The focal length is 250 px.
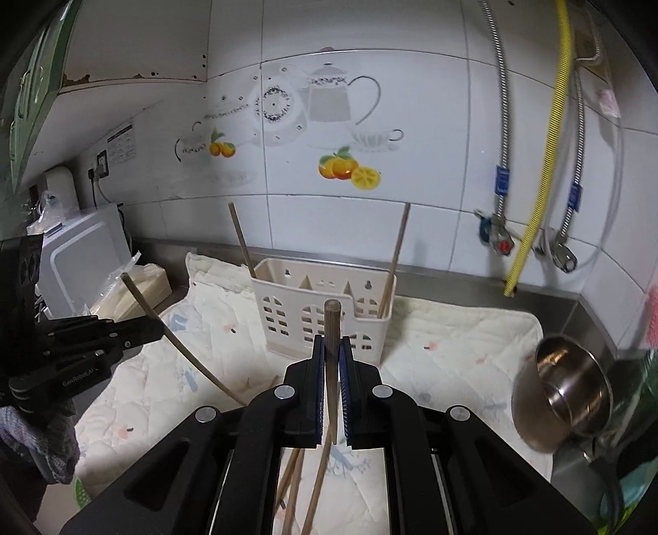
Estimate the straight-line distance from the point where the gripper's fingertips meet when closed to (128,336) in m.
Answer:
0.153

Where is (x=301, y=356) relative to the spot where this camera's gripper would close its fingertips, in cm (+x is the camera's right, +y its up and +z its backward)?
(-4.3, -8.3, -25.4)

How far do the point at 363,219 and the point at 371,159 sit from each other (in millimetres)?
102

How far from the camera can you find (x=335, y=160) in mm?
365

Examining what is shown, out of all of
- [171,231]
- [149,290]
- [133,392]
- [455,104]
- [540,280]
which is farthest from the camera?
[171,231]

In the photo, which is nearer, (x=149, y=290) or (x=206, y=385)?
(x=206, y=385)

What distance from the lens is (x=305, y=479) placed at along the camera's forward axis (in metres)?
0.225

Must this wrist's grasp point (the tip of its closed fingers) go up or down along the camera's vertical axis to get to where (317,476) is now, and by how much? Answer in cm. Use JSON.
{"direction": "down", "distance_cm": 18.9}

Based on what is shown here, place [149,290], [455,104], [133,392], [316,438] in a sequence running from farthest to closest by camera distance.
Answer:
[149,290] > [133,392] > [455,104] > [316,438]

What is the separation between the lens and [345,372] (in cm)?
9.3

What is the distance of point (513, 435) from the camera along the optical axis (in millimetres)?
234

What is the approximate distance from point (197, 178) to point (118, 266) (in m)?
0.326

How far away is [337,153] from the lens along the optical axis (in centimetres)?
35.9

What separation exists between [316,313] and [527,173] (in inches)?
15.19

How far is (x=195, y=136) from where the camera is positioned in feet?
1.303

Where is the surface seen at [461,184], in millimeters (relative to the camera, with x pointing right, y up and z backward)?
(201, 144, -326)

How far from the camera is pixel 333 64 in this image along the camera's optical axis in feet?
0.917

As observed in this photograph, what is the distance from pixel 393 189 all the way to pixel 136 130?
631mm

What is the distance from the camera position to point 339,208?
40.5 cm

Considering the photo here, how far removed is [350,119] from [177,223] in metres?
0.460

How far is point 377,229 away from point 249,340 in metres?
0.291

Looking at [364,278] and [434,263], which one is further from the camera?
[434,263]

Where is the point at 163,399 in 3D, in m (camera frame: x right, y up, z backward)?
(-0.257, -0.187, -0.301)

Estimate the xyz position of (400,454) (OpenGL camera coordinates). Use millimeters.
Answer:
(18, -43, -50)

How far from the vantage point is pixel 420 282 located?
0.405 metres

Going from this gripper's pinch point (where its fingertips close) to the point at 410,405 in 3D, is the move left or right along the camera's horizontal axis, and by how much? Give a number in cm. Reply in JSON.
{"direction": "right", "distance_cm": 2.5}

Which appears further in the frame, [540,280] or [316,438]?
[540,280]
